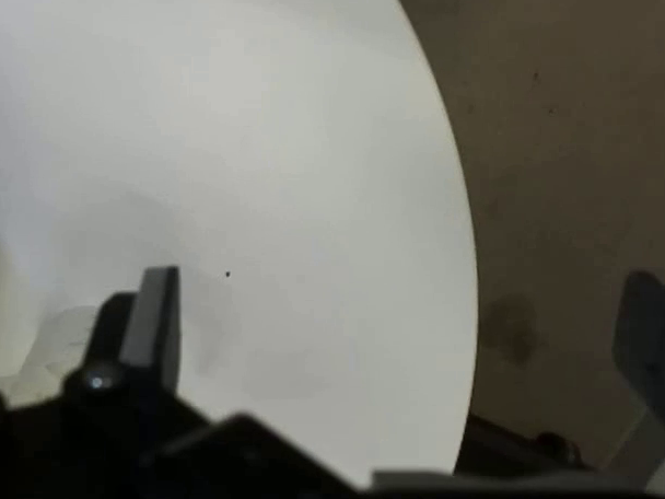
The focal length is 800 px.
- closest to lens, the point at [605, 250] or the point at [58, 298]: point at [58, 298]
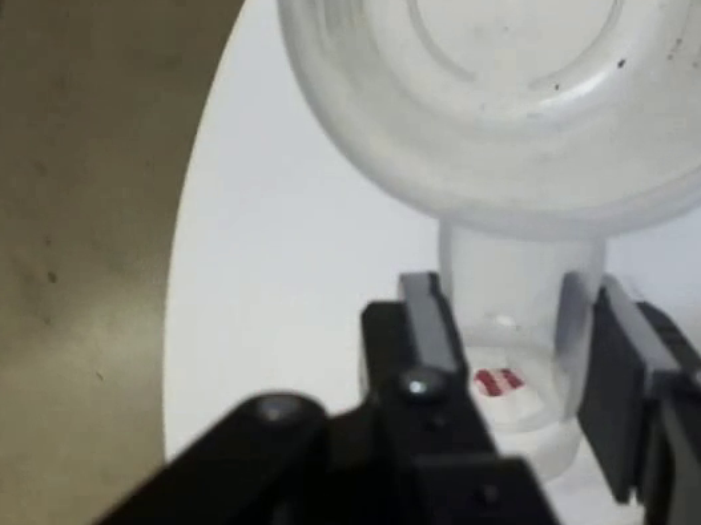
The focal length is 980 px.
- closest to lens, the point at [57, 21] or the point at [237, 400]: point at [237, 400]
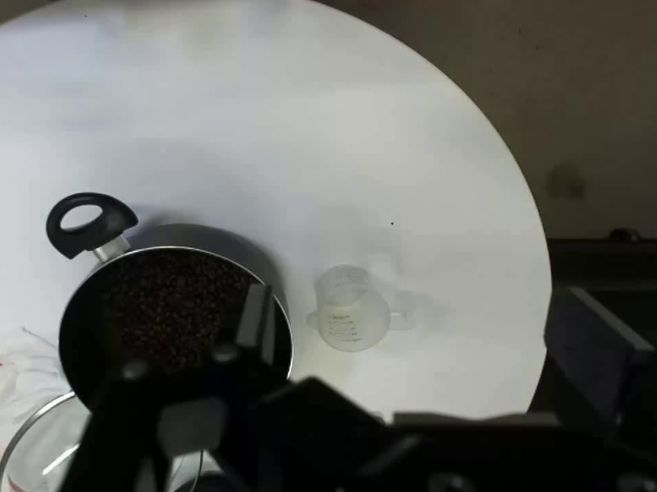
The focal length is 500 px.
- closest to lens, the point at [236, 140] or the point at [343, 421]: point at [343, 421]
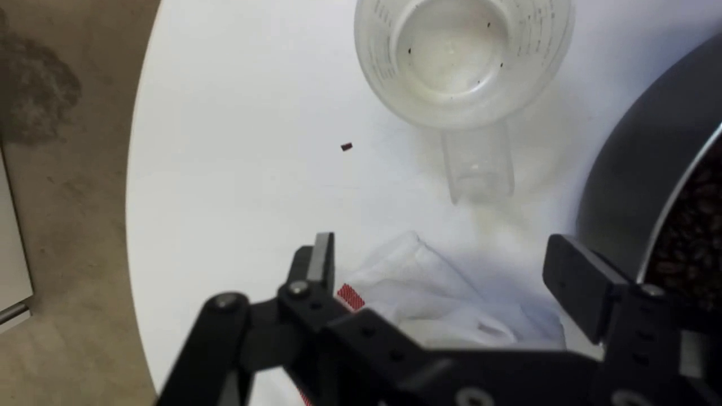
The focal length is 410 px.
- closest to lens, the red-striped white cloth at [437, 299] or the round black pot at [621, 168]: round black pot
